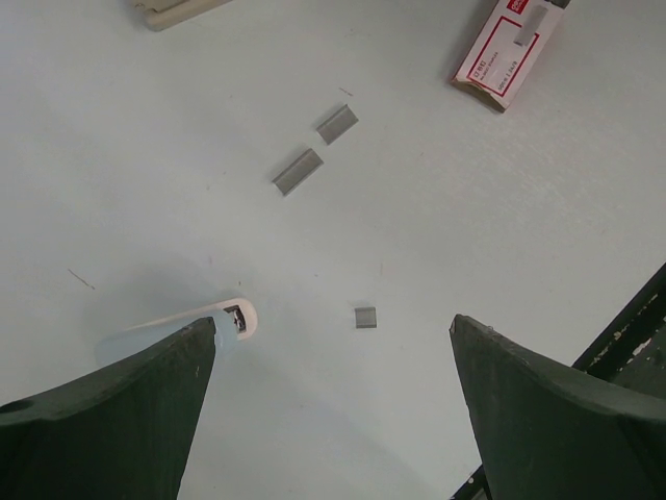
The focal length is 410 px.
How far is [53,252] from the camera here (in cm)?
29.9

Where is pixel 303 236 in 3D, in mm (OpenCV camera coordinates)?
(-23, -11, 282)

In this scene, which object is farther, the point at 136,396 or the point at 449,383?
the point at 449,383

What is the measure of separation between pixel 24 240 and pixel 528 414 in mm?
349

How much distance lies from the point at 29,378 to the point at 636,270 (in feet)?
1.453

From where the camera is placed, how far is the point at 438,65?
26.3cm

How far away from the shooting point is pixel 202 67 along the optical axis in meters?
0.277

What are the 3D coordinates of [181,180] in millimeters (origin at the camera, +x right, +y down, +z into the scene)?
(-109, -51, 286)

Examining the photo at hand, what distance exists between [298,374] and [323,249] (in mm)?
92

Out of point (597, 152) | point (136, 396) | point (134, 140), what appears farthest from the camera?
point (134, 140)

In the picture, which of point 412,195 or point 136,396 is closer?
point 136,396

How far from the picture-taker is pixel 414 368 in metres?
0.285

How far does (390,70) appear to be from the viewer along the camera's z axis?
0.267 meters

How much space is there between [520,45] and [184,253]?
260 mm

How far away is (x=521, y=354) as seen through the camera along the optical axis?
0.334 feet

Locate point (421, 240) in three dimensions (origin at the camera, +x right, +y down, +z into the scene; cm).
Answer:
(5.8, -0.9, 27.6)

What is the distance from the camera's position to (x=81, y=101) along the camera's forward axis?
11.28 inches

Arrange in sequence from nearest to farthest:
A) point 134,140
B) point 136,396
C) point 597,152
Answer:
1. point 136,396
2. point 597,152
3. point 134,140

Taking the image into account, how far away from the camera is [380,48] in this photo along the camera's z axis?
0.872 feet

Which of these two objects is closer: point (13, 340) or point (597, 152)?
point (597, 152)

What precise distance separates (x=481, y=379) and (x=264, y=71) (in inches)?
9.49

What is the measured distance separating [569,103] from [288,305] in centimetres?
22.9

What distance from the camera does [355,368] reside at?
289 millimetres
